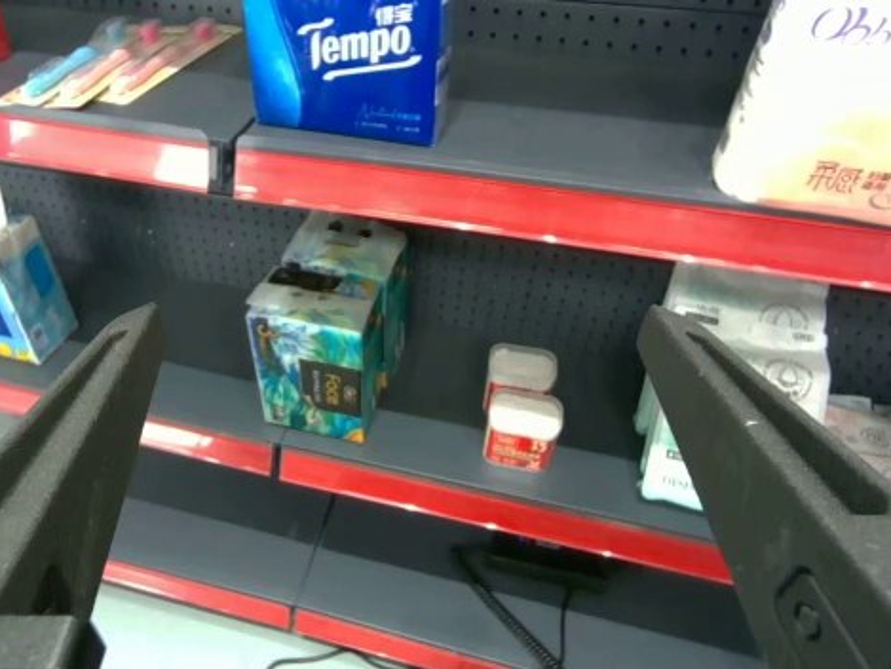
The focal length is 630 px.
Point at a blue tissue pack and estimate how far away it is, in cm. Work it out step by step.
Position in the image: (348, 57)
Endpoints: (251, 72), (447, 72)
Apparent size = 447 - 251 = 196 px
True size ≈ 15.7 cm
Depth = focal length · true size / apparent size = 630 · 15.7 / 196 = 50.5 cm
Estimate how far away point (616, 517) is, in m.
0.690
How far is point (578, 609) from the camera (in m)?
0.967
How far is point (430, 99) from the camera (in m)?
0.478
